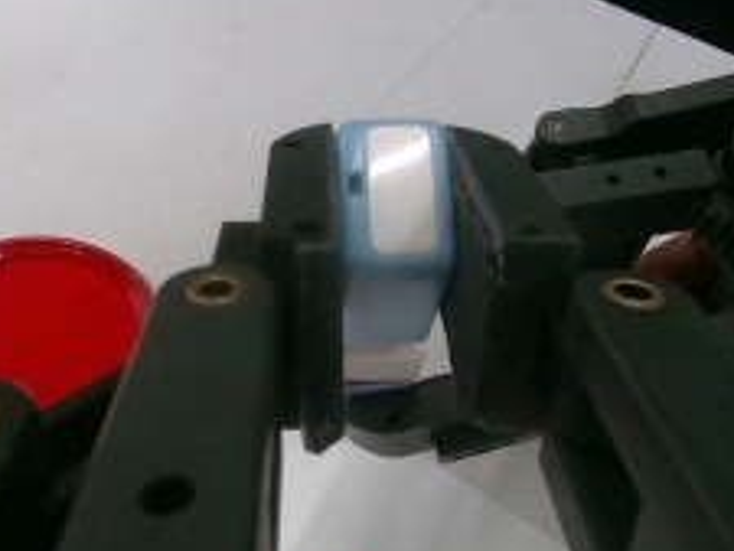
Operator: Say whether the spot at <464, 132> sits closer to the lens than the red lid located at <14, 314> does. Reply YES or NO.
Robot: YES
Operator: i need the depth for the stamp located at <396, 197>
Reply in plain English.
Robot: The depth is 10.3cm.
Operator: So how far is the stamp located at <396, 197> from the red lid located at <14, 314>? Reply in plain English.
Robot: I'd say 15.0cm.
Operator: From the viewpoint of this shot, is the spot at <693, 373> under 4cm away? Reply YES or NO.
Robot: NO
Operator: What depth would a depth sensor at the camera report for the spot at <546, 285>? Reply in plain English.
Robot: Roughly 8.6cm from the viewpoint.
